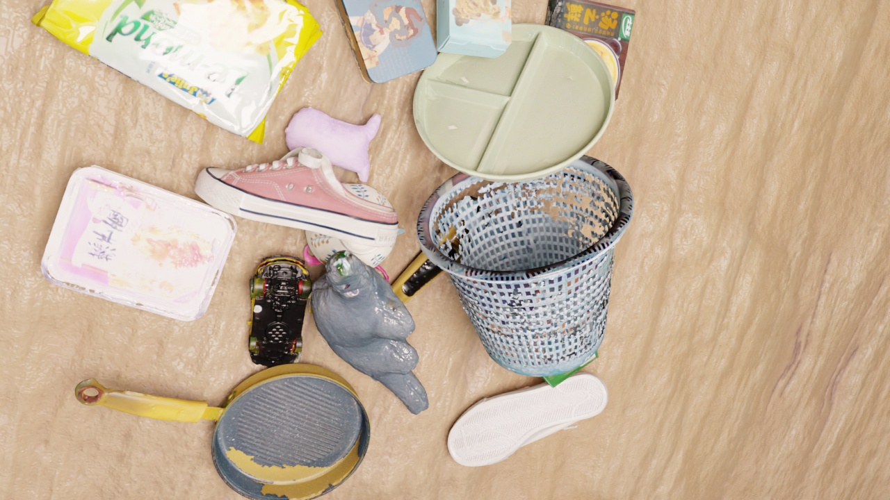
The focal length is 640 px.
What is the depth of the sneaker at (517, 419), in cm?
92.1
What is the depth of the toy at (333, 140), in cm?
75.2
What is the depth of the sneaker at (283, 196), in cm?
69.7
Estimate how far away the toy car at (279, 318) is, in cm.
78.5
